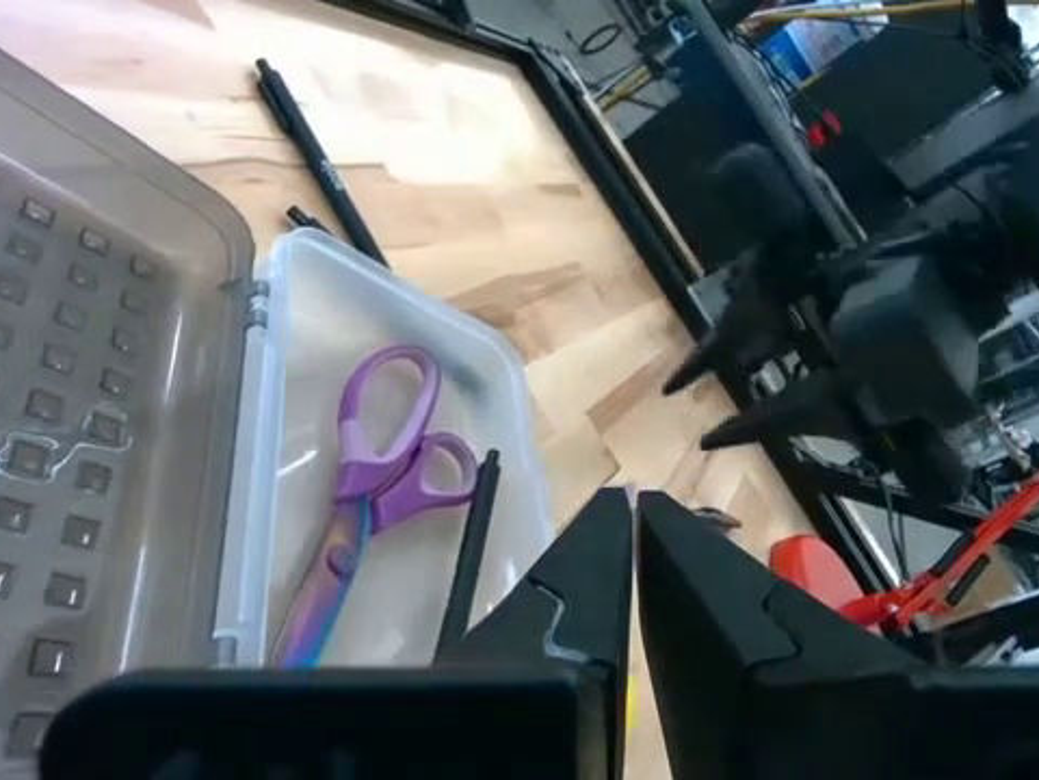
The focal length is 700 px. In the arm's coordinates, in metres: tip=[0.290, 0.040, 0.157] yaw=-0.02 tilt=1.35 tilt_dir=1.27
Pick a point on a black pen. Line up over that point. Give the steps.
Black pen: pixel (271, 85)
Going straight down, the gripper lands at: (137, 774)
Offset right in the picture: about -0.085 m (as if seen from straight overhead; perspective puts the point's pixel right of the landing spot)
Offset up in the picture: about 0.299 m
Picture right, in the arm's axes = (cos(yaw), sin(yaw)) = (cos(-0.02), sin(-0.02)) = (1.000, -0.020)
Picture up, in the arm's axes = (-sin(yaw), cos(yaw)) = (0.020, 1.000)
Move = offset right * picture right + offset up * picture up = -0.085 * (1.000, -0.020) + 0.299 * (0.020, 1.000) = (-0.079, 0.301) m
Goal = tip + move = (0.290, 0.040) + (-0.079, 0.301) = (0.211, 0.341) m
Distance to move = sqrt((-0.079)^2 + 0.301^2) = 0.311 m
Lined up to begin with (within 0.02 m)? 0.311 >= 0.02, so no
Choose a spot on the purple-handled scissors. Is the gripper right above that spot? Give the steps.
Purple-handled scissors: pixel (386, 490)
Going straight down, the gripper lands at: (137, 774)
Offset right in the picture: about 0.040 m
Offset up in the picture: about 0.113 m
Picture right, in the arm's axes = (cos(yaw), sin(yaw)) = (cos(-0.02), sin(-0.02)) = (1.000, -0.020)
Picture up, in the arm's axes = (-sin(yaw), cos(yaw)) = (0.020, 1.000)
Move = offset right * picture right + offset up * picture up = 0.040 * (1.000, -0.020) + 0.113 * (0.020, 1.000) = (0.042, 0.112) m
Goal = tip + move = (0.290, 0.040) + (0.042, 0.112) = (0.332, 0.152) m
Distance to move = sqrt(0.042^2 + 0.112^2) = 0.120 m
Lined up (within 0.02 m)? 0.120 >= 0.02, so no
